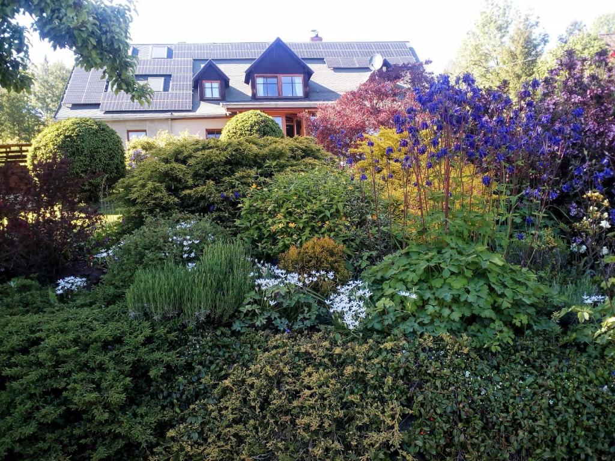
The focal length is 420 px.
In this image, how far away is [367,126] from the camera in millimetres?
10367

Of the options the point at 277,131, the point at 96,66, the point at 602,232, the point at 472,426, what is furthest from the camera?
the point at 277,131

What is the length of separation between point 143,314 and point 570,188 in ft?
12.9

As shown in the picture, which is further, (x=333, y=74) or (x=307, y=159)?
(x=333, y=74)

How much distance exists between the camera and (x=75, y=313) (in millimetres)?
3057

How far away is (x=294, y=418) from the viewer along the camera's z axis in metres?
2.44

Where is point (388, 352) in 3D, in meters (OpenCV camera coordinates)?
(0.50, 0.76, 2.64)

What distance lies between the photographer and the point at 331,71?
20.5 meters

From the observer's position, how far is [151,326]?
3014mm

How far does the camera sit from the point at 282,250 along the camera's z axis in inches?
171

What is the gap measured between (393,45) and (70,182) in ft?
68.1

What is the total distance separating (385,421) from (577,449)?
104 cm

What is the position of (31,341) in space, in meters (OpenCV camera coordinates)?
(-1.79, 0.72, 2.75)

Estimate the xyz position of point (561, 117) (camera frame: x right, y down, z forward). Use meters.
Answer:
(2.29, -1.01, 3.82)

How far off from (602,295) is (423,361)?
1821mm

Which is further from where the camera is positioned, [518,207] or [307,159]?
[307,159]

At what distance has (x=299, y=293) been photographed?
3.26 meters

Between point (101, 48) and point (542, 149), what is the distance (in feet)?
16.8

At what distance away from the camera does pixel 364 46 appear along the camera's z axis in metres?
21.9

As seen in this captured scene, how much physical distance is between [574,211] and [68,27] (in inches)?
229

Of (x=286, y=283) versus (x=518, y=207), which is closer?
(x=286, y=283)

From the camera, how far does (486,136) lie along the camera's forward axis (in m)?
3.19

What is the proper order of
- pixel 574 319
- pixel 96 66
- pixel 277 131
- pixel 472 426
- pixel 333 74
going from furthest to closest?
pixel 333 74
pixel 277 131
pixel 96 66
pixel 574 319
pixel 472 426
